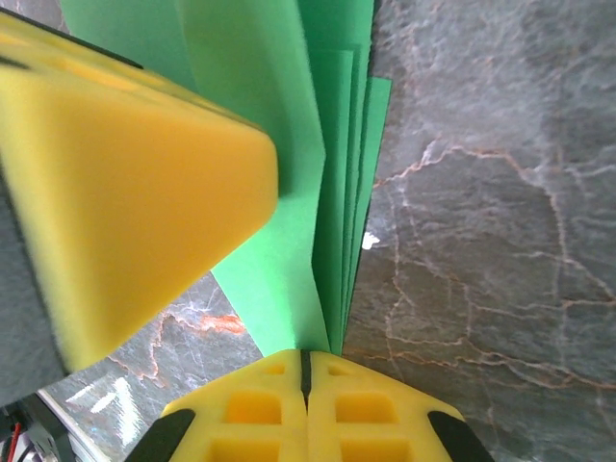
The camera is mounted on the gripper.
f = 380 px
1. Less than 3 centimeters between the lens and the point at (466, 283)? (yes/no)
No.
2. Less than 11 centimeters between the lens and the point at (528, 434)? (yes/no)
Yes.
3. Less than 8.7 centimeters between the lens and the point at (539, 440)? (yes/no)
Yes.
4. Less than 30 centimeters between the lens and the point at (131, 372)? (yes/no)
Yes.
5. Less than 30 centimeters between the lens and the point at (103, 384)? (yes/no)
Yes.
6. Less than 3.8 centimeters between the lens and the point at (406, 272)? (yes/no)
No.
